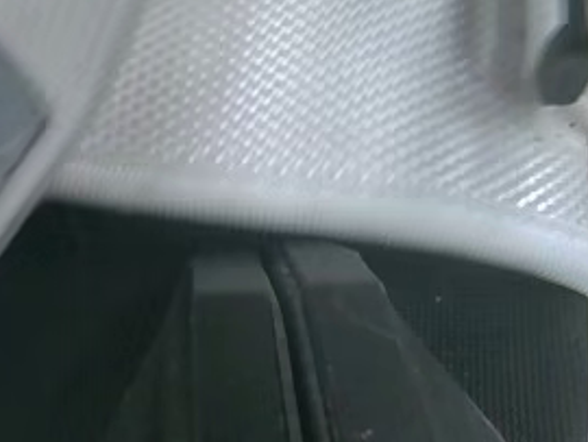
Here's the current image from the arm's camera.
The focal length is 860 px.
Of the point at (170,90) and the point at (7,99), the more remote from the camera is the point at (170,90).
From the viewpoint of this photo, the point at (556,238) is 9.8cm away.
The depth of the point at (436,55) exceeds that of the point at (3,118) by 3.2cm.
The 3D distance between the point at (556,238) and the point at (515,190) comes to 0.7cm.
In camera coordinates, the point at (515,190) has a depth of 9.8cm.
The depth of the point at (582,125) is 10.5cm.
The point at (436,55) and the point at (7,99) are 5.2cm apart.
